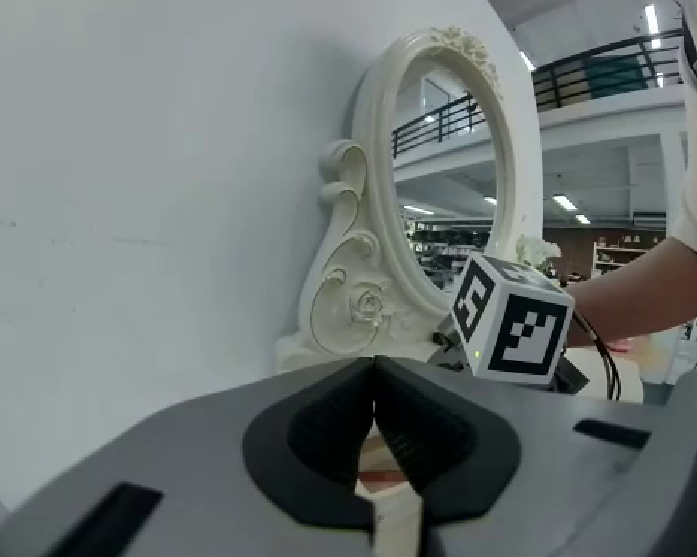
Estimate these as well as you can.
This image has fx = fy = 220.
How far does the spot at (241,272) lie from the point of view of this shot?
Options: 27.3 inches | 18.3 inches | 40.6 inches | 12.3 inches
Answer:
12.3 inches
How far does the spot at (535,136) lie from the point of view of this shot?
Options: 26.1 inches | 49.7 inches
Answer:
26.1 inches
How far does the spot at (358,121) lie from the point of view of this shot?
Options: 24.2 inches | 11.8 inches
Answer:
11.8 inches
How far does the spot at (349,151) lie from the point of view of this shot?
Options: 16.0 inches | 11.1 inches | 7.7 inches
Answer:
11.1 inches
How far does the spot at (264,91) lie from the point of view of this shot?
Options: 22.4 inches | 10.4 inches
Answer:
10.4 inches
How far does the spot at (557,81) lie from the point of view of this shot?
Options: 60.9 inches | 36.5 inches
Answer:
60.9 inches
